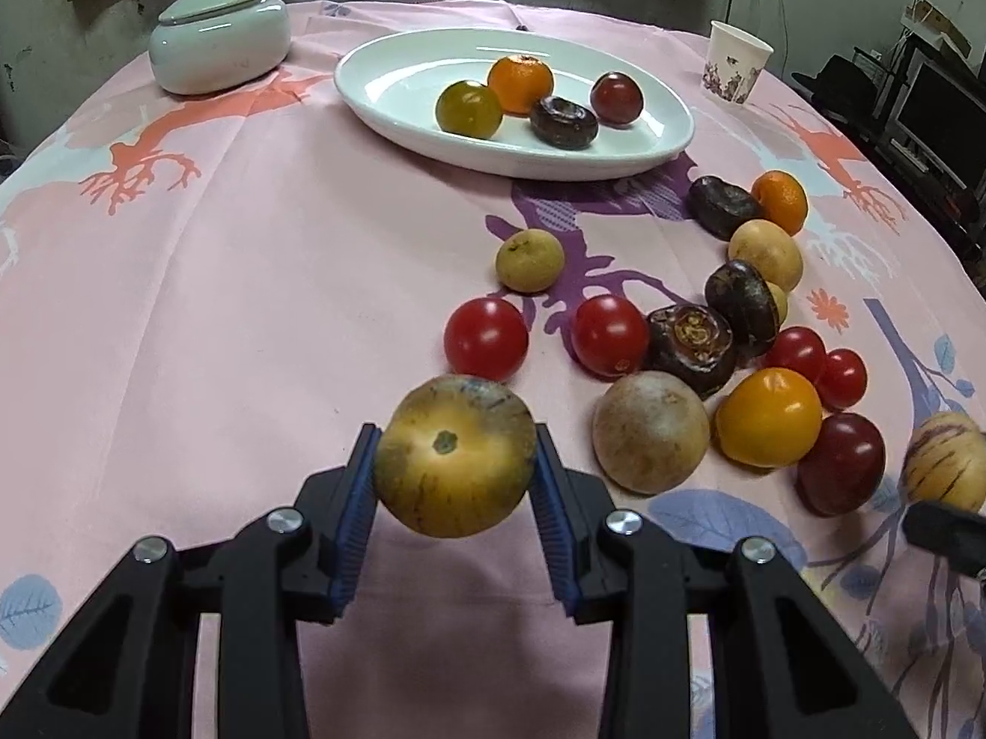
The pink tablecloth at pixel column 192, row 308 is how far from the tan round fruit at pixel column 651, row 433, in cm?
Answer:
roughly 18 centimeters
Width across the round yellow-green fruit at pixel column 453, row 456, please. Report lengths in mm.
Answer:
roughly 37 millimeters
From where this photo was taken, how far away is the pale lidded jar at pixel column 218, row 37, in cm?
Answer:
roughly 29 centimeters
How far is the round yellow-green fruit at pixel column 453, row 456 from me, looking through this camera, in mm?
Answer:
roughly 96 millimeters
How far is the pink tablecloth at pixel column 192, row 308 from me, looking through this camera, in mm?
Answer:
roughly 175 millimeters
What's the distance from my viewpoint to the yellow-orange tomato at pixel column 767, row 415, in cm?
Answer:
roughly 13 centimeters
